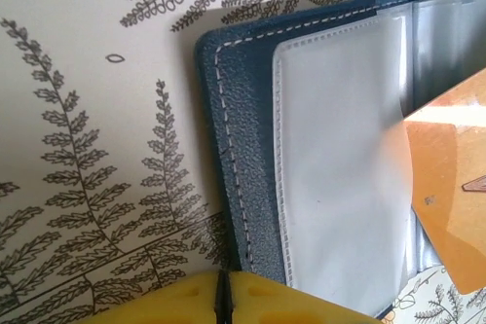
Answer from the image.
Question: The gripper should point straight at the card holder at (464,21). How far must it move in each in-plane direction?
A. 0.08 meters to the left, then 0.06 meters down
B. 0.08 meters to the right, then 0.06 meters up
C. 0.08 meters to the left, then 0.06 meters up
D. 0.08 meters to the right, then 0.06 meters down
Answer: B.

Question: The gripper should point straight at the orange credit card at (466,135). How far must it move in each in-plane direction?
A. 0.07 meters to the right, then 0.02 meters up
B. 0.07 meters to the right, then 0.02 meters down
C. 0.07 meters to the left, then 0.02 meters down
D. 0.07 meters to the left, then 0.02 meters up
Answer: A.

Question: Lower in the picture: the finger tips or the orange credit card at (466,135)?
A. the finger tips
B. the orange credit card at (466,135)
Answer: A.

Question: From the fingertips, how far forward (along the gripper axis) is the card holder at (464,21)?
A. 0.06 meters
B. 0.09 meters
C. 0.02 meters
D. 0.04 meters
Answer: A.

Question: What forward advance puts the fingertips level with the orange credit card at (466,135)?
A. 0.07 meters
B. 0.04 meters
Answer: B.

